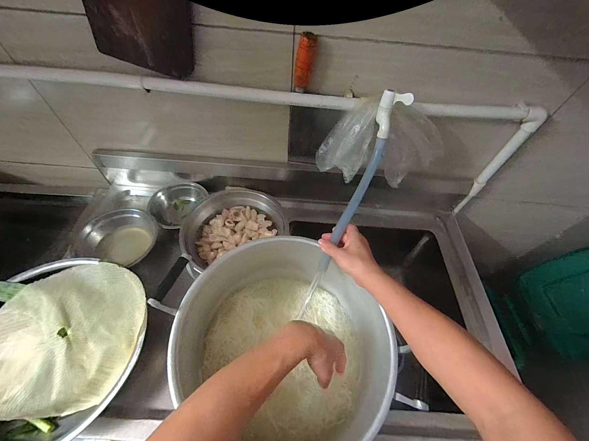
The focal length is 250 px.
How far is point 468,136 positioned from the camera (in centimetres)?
64.2

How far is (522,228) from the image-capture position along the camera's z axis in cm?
103.7

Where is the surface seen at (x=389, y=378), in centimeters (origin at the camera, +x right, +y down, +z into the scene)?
(14.0, 23.3, 36.5)

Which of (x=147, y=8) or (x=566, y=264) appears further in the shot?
(x=566, y=264)

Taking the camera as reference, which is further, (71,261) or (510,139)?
(510,139)

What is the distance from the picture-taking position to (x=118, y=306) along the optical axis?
0.504 meters

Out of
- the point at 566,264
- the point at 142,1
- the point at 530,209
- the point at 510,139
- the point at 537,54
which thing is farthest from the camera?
the point at 530,209

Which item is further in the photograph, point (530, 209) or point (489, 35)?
point (530, 209)

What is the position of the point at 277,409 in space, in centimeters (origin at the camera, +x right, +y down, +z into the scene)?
(-3.0, 32.6, 42.6)

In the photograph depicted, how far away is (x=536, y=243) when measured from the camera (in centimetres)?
99.5

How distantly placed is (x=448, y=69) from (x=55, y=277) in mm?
953

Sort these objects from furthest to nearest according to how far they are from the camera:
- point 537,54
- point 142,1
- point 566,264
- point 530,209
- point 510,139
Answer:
1. point 530,209
2. point 566,264
3. point 510,139
4. point 537,54
5. point 142,1

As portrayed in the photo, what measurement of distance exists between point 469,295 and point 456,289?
0.031 m

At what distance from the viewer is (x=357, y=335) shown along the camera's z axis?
20.52 inches

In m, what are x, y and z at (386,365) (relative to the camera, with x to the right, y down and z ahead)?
(0.143, 0.225, 0.385)

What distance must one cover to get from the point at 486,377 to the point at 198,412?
302mm

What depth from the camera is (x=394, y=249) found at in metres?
0.983

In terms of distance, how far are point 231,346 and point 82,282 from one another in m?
0.349

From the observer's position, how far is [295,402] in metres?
0.433

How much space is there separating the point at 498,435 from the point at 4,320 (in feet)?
2.603

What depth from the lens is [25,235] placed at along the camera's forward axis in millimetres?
1040

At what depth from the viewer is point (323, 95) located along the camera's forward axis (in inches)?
22.27

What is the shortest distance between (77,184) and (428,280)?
152.9 centimetres
